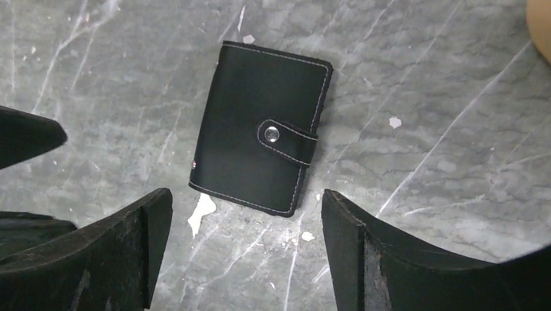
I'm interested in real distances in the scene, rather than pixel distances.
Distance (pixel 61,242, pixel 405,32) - 8.1 inches
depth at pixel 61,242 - 3.4 inches
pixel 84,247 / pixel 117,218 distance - 1.0 inches
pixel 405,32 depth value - 8.3 inches
